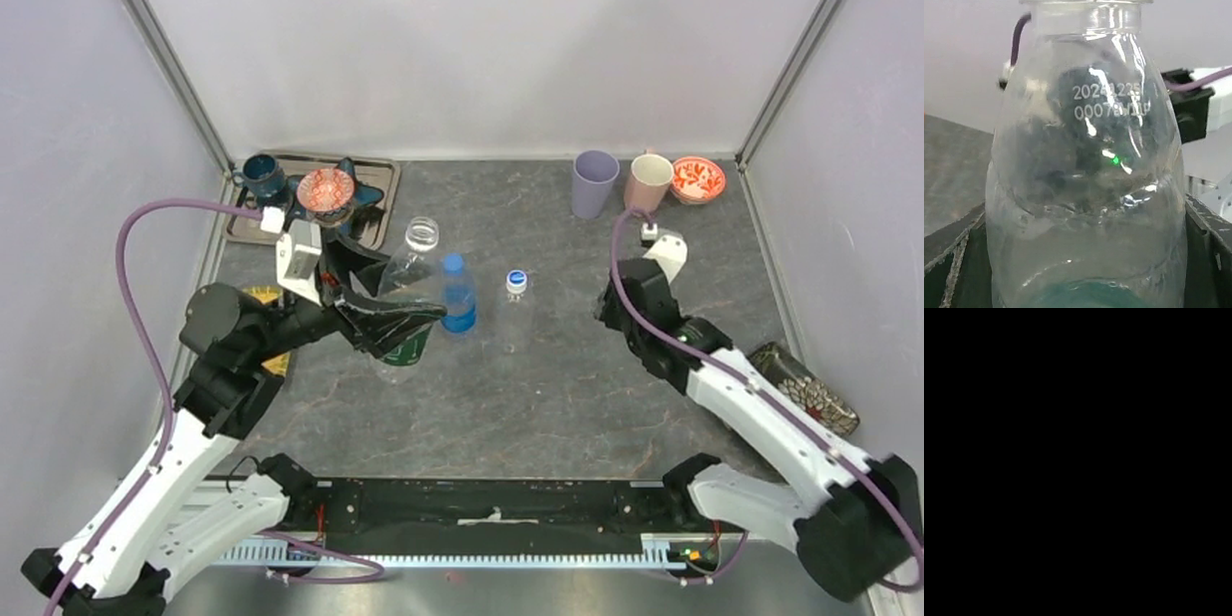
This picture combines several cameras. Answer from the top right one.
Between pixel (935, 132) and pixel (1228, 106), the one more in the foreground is pixel (1228, 106).
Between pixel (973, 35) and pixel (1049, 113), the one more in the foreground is pixel (1049, 113).
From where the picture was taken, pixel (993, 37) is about 86.0 cm away.
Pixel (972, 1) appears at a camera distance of 82.9 cm.
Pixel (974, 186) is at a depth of 77.2 cm.
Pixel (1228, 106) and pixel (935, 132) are 68.8 cm apart.
